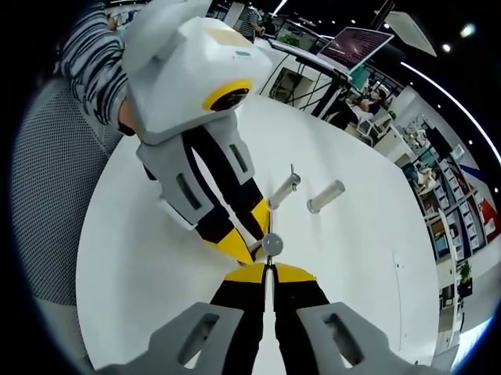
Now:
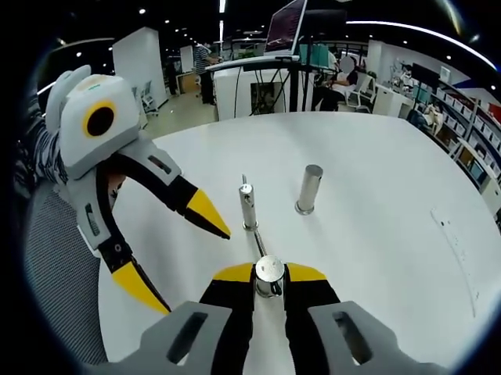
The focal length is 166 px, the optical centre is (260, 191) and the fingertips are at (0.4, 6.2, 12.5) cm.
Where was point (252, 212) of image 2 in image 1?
[285, 196]
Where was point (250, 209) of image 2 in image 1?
[286, 194]
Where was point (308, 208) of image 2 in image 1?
[317, 209]
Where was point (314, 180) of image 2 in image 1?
[336, 192]
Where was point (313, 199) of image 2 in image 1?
[325, 204]
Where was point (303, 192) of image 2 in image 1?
[320, 196]
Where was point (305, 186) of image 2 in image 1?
[326, 192]
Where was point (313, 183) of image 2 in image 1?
[334, 193]
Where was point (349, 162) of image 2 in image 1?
[351, 186]
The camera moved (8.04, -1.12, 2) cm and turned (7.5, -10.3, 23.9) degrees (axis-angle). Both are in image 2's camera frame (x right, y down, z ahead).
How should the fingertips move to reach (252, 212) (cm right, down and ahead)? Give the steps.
Match in image 1: (285, 196)
Lens distortion: small
Corrected for the turn = (285, 196) rotated by (-7.5, 10.3, -23.9) degrees = (321, 201)
Parallax in x = 321 - 252 = 69 px
Pixels from centre = 321 - 260 = 61 px
Depth = (focal length * move right - pixels from centre * move ahead) / parallax = (166 * 8.04 - 61 * 2) / 69 = (1334.64 - 122) / 69 = 1212.64 / 69 = 17.6 cm
Right of the camera = (x - centre x) * depth / focal length = (252 - 260) * 17.6 / 166 = -0.8 cm
Down from the camera = (y - centre y) * depth / focal length = (212 - 191) * 17.6 / 166 = 2.2 cm
Offset = (right, down, depth) - fingertips = (-0.8, 2.2, 17.6) - (0.4, 6.2, 12.5) = (-1.2, -4.0, 5.1) cm
Would the fingertips close on that exact spot? no
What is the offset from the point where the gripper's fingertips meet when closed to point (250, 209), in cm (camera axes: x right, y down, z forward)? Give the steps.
Match in image 1: (286, 194)
Lens distortion: small
Corrected for the turn = (286, 194) rotated by (-7.5, 10.3, -23.9) degrees = (321, 198)
Parallax in x = 321 - 250 = 71 px
Pixels from centre = 321 - 260 = 61 px
Depth = (focal length * move right - pixels from centre * move ahead) / parallax = (166 * 8.04 - 61 * 2) / 71 = (1334.64 - 122) / 71 = 1212.64 / 71 = 17.1 cm
Right of the camera = (x - centre x) * depth / focal length = (250 - 260) * 17.1 / 166 = -1.0 cm
Down from the camera = (y - centre y) * depth / focal length = (209 - 191) * 17.1 / 166 = 1.9 cm
Offset = (right, down, depth) - fingertips = (-1.0, 1.9, 17.1) - (0.4, 6.2, 12.5) = (-1.4, -4.3, 4.6) cm
Would the fingertips close on that exact spot? no
